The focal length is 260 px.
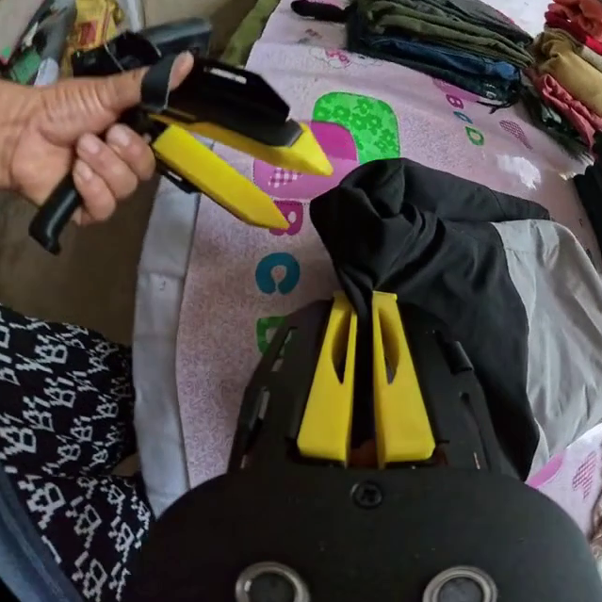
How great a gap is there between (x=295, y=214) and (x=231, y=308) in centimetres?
14.1

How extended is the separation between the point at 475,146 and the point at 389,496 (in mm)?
591

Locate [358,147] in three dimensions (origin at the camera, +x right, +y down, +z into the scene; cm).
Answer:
(8.1, -24.1, 36.5)

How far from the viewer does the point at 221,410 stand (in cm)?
27.1

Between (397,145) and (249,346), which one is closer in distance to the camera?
(249,346)

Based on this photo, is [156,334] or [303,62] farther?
[303,62]

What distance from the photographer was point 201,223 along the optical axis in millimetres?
319

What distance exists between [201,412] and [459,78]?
867 millimetres

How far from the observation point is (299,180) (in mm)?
339

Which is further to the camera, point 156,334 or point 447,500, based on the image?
point 156,334

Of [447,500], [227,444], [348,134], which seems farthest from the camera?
[348,134]

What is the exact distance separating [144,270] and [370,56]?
64.5 cm

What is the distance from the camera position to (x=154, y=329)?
0.290 meters

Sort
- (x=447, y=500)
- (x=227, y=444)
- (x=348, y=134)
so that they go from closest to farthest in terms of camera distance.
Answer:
(x=447, y=500) → (x=227, y=444) → (x=348, y=134)

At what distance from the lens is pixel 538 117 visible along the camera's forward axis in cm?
44.2

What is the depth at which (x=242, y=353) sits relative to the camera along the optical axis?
286mm

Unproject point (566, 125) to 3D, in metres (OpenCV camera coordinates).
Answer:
(0.771, -0.544, 0.403)

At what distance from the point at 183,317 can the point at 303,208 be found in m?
0.197

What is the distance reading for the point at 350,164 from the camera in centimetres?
35.3

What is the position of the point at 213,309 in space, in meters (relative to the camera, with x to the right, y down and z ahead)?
(-0.100, 0.010, 0.296)

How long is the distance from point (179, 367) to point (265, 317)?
112 millimetres

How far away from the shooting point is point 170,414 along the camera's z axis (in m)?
0.270

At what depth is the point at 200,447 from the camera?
0.262 meters
